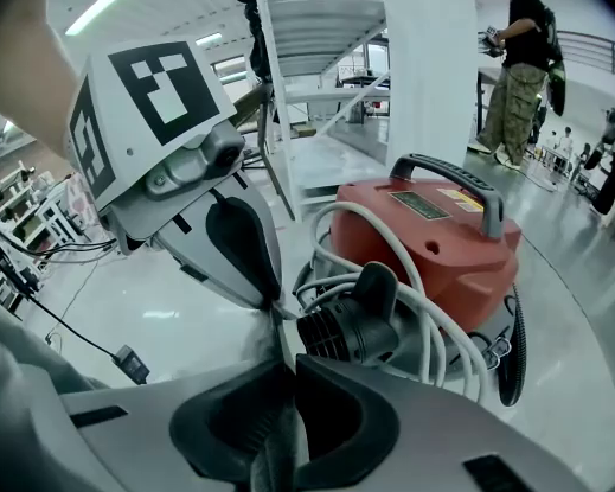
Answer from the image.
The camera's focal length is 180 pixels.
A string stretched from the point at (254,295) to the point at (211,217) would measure 0.07 m.
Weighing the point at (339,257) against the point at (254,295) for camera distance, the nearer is the point at (254,295).
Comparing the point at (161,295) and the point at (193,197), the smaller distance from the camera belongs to the point at (193,197).
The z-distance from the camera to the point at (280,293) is 0.16 m.
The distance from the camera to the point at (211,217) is 0.12 m.
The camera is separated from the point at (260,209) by 0.16 m.
